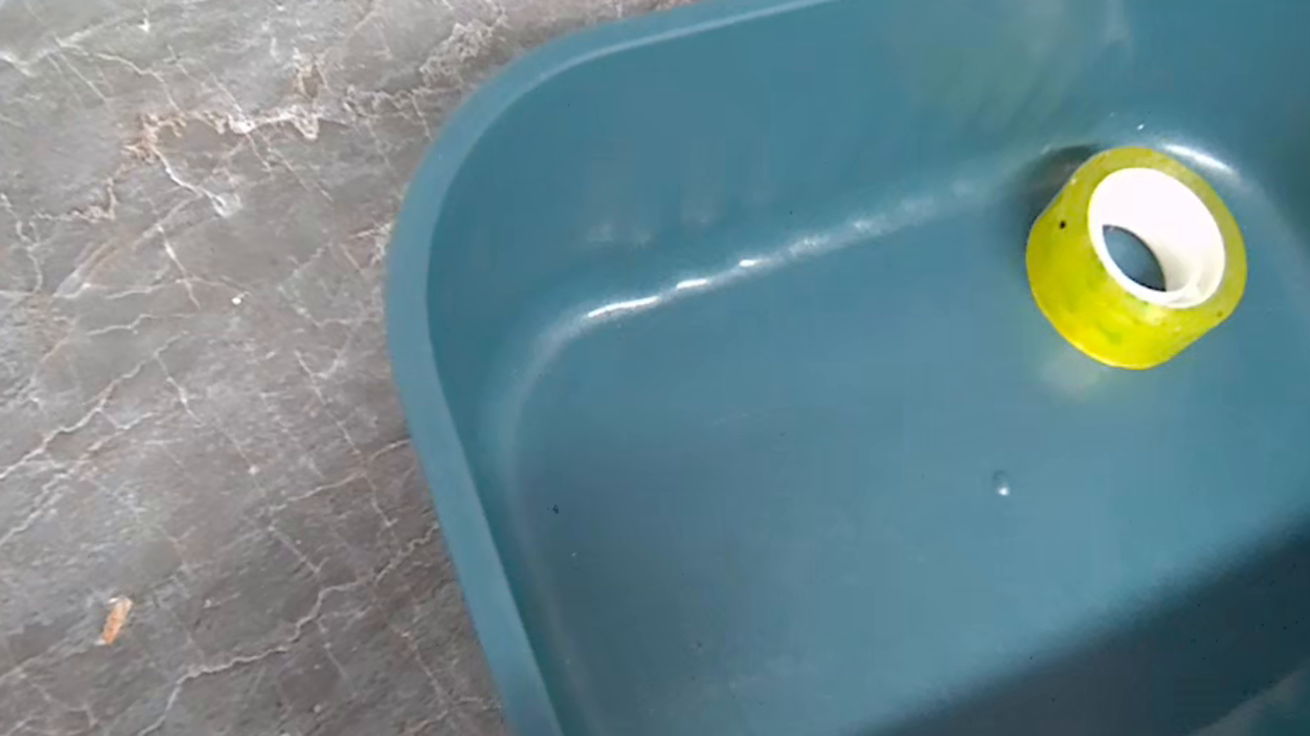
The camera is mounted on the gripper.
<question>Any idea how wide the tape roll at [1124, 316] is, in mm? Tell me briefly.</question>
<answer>Around 51 mm across.</answer>
